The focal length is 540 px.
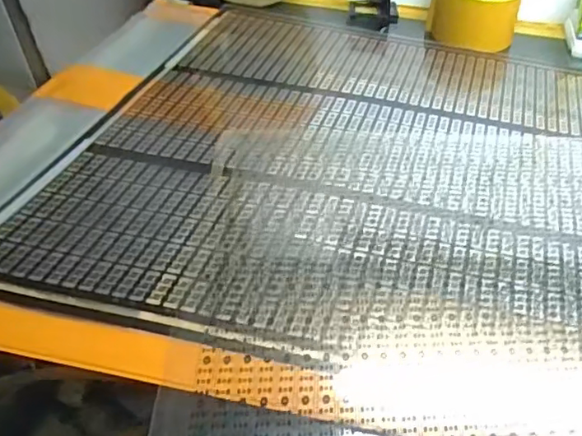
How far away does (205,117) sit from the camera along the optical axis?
473mm

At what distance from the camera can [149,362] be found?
0.29m

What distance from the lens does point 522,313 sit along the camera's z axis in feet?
0.98

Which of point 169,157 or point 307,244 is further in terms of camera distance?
point 169,157

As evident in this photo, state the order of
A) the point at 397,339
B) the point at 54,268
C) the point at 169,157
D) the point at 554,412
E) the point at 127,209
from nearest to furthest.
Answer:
1. the point at 554,412
2. the point at 397,339
3. the point at 54,268
4. the point at 127,209
5. the point at 169,157

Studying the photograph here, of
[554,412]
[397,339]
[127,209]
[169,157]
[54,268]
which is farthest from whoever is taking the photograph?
[169,157]

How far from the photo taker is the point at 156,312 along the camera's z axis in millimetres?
317

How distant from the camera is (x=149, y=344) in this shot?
0.30 m

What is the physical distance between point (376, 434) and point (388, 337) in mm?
56

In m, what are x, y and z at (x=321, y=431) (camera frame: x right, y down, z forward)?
(0.015, 0.103, 0.259)

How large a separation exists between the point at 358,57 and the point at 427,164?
0.30 meters

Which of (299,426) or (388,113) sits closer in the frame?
(299,426)

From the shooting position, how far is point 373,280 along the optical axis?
32.3 cm

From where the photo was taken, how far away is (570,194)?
0.38m

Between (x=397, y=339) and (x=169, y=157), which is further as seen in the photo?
(x=169, y=157)

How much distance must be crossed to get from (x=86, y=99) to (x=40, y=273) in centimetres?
19.5

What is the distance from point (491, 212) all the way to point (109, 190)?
0.864 ft

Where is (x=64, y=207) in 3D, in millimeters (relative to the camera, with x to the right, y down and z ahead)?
(-142, -5, 391)

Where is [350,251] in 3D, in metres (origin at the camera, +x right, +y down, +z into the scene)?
(0.038, 0.021, 0.343)

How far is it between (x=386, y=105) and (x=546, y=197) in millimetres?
166

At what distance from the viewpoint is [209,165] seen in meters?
0.42

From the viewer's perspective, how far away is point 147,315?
1.035 feet

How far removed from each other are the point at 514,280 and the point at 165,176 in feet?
0.83
